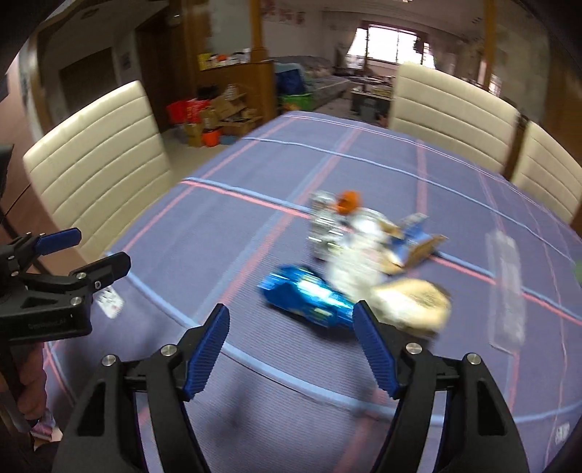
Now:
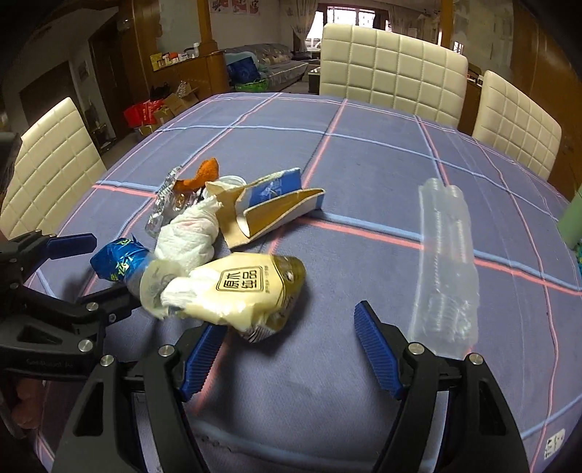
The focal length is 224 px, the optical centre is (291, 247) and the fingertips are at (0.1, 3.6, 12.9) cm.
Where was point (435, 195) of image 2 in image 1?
[501, 245]
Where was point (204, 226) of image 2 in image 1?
[380, 257]
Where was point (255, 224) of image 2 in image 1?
[409, 258]
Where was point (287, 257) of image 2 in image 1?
[438, 285]
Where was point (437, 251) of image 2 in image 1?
[501, 284]
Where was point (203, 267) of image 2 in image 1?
[389, 290]
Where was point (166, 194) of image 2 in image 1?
[329, 218]
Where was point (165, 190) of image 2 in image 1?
[323, 212]
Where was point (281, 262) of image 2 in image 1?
[441, 289]
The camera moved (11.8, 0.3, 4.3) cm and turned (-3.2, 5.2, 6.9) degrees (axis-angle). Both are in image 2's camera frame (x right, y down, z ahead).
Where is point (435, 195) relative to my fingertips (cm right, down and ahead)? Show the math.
Same point in image 1: (501, 245)
Lens distortion: too large to triangulate
Depth ≈ 17.1 cm
Right of the camera ≈ 13.3 cm
Down from the camera ≈ -4.8 cm
Offset = (right, down, depth) − fingertips = (13.3, -4.8, 17.1) − (0.1, 3.6, 12.9) = (13.2, -8.4, 4.2) cm
Would the fingertips close on that exact spot? no
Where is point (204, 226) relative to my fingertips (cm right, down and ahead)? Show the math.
Same point in image 1: (380, 257)
Lens distortion: small
Corrected for the turn = (380, 257) rotated by (3.2, -5.2, -6.9) degrees = (357, 235)
Disparity in x = 357 − 204 = 153 px
Pixels from centre = 357 − 291 = 66 px
Depth = (focal length × move right − pixels from centre × move ahead) / disparity = (224 × 11.8 − 66 × 4.3) / 153 = (2643.2 − 283.8) / 153 = 2359.4 / 153 = 15.4 cm
Right of the camera ≈ -6.3 cm
Down from the camera ≈ -1.5 cm
Offset = (right, down, depth) − fingertips = (-6.3, -1.5, 15.4) − (0.1, 3.6, 12.9) = (-6.4, -5.1, 2.5) cm
Would the fingertips close on that exact spot? no
